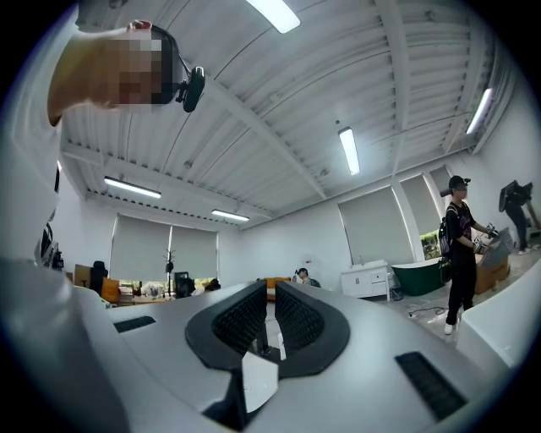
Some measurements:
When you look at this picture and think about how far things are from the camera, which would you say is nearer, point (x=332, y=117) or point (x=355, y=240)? Point (x=332, y=117)
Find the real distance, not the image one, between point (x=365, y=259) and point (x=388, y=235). Roughly 0.81 metres
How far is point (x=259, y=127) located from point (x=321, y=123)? Roughly 0.91 metres
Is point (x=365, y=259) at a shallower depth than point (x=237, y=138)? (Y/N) N
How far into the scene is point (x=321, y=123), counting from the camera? Roughly 1.49 metres
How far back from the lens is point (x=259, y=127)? Roughly 1.32 metres
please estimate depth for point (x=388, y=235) Roughly 2.42 metres
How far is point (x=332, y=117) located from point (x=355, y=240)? Roughly 2.81 metres
